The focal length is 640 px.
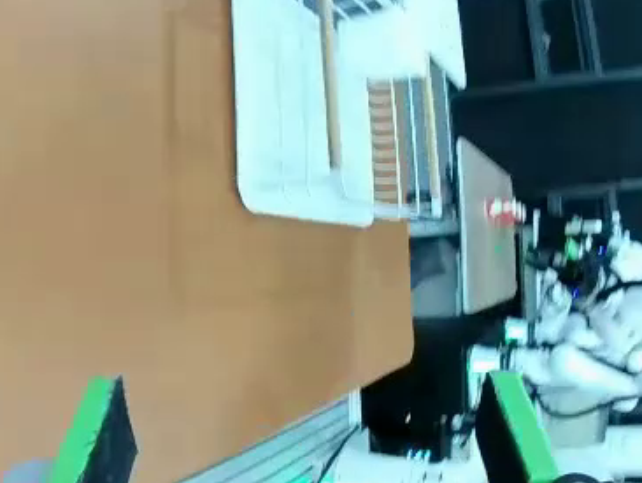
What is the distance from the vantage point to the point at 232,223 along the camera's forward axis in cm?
71.9

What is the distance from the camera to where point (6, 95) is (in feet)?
1.436

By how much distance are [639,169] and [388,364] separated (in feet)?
13.990

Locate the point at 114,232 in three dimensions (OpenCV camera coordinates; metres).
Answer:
(-0.183, -0.007, 0.545)

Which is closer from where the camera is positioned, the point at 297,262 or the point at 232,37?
the point at 232,37

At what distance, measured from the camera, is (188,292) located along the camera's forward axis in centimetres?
64.0

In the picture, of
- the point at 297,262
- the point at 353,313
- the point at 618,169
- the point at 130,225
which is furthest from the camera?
the point at 618,169

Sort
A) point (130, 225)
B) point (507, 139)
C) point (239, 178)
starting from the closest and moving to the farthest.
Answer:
point (130, 225), point (239, 178), point (507, 139)

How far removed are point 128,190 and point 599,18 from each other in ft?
16.849

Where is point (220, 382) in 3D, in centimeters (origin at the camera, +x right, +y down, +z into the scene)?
(-10.9, 15.4, 67.7)

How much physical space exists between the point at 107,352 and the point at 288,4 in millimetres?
559

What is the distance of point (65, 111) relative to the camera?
496 millimetres

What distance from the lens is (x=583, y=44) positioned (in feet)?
15.630

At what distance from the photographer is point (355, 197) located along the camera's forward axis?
41.17 inches

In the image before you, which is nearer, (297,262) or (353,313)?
(297,262)

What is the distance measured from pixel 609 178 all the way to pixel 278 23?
14.977 ft

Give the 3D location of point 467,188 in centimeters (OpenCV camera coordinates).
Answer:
(52.1, -18.4, 221.5)

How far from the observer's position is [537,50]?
494.4cm

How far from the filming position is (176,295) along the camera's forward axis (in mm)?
620

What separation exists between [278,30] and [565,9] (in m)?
4.802

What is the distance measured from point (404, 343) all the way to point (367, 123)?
44.5 cm

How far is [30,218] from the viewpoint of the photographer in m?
0.458
